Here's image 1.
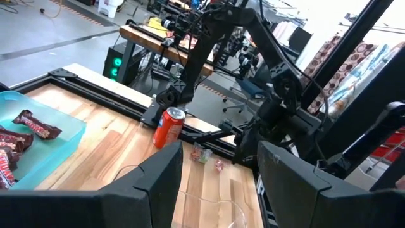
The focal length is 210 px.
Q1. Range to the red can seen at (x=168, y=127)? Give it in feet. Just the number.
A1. 1.9

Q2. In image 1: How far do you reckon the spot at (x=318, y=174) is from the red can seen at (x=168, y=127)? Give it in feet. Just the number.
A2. 1.7

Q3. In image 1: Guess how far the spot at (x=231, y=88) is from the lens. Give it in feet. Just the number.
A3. 13.3

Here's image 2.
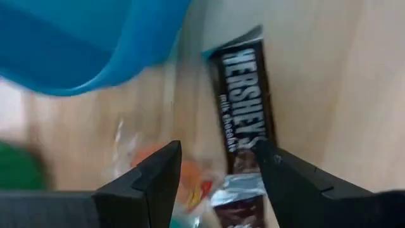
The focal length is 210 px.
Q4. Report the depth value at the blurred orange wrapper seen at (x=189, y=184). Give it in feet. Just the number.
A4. 0.4

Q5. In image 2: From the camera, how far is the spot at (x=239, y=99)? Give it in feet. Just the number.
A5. 0.4

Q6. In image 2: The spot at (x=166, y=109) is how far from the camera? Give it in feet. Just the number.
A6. 0.4

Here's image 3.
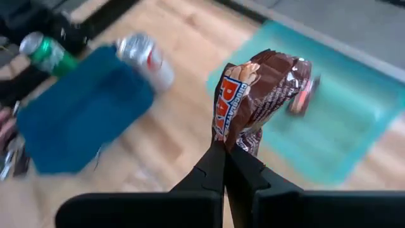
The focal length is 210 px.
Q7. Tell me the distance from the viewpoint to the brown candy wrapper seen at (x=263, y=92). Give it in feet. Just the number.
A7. 0.3

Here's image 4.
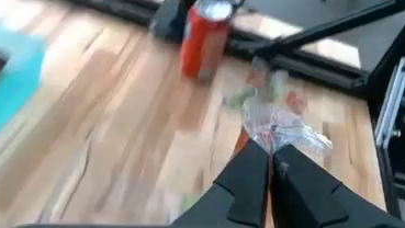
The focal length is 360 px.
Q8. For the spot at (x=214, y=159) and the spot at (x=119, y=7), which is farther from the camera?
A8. spot at (x=119, y=7)

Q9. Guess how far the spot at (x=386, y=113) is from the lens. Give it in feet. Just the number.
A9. 1.9

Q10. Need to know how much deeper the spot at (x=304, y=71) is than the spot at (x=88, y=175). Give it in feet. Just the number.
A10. 0.7

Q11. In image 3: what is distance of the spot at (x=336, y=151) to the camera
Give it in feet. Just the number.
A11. 1.1

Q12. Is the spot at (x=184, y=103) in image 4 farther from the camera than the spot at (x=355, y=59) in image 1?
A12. no

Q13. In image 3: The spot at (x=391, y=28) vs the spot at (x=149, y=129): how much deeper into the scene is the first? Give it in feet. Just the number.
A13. 3.0

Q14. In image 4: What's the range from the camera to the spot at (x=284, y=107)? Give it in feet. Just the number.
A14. 1.9

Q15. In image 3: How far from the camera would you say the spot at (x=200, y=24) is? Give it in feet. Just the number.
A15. 1.7

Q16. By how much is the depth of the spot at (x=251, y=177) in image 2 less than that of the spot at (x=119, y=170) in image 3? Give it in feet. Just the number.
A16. 0.9

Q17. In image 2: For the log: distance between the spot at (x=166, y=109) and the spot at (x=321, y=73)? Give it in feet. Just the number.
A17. 0.3

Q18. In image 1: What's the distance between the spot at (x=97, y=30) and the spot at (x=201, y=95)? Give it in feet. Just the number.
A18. 7.6

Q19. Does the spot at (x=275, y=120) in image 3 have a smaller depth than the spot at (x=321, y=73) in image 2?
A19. no

